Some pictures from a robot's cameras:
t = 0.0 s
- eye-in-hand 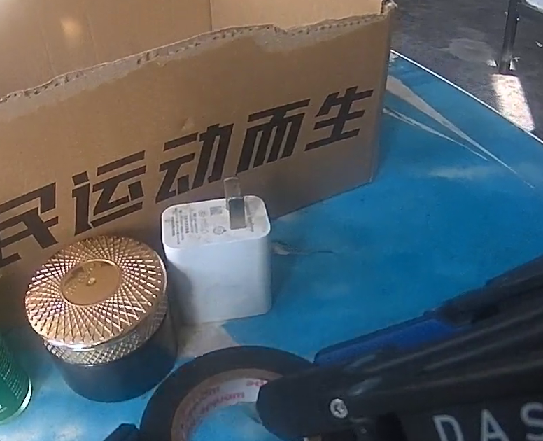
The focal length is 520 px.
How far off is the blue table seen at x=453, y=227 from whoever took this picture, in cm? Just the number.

28.9

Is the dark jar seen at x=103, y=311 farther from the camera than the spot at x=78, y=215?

no

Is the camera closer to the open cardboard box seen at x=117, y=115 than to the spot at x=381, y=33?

yes

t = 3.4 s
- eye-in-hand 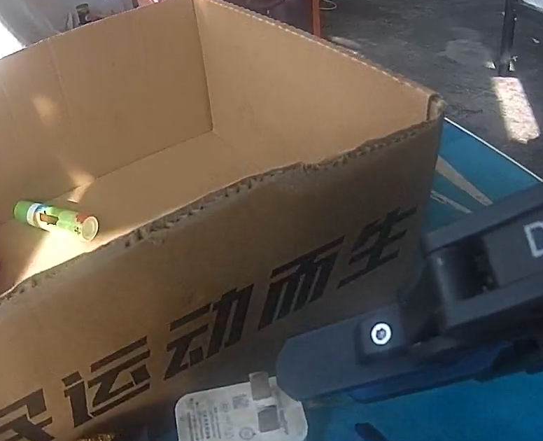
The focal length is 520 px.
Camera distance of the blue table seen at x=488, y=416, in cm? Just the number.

21.3

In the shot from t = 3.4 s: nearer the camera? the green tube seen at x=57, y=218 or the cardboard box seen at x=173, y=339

cardboard box

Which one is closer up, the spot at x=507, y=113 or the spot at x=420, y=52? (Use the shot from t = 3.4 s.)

spot at x=507, y=113

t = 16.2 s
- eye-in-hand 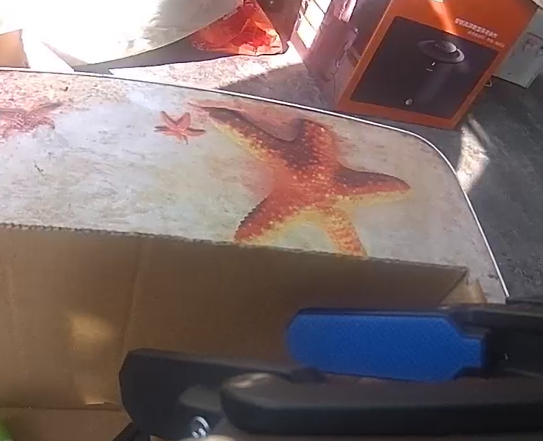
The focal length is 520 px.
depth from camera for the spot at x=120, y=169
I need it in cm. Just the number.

30.5

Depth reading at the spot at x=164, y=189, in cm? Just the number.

30.5

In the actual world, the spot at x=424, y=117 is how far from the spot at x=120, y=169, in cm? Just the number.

127.6

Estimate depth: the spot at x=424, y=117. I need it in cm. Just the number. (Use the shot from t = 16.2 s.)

143.6

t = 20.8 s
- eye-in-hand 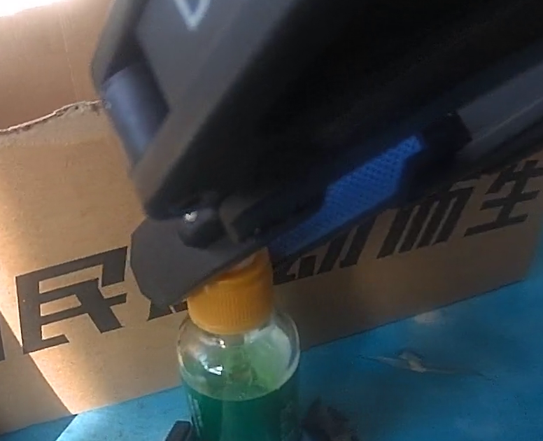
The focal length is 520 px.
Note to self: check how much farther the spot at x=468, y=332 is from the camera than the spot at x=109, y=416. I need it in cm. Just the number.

3.5

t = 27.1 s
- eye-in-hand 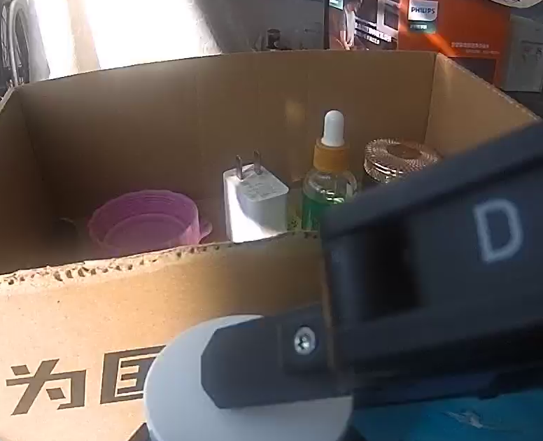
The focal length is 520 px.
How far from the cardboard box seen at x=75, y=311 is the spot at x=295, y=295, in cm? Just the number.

7.8

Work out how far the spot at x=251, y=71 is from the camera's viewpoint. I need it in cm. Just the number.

36.6

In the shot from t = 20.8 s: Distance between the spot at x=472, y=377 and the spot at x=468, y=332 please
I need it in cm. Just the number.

2.6

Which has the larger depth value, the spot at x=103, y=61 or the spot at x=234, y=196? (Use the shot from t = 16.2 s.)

spot at x=103, y=61

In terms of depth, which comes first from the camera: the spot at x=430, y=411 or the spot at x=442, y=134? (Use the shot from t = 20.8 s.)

spot at x=442, y=134

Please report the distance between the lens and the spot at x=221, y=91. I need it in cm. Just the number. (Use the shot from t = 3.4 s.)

36.7

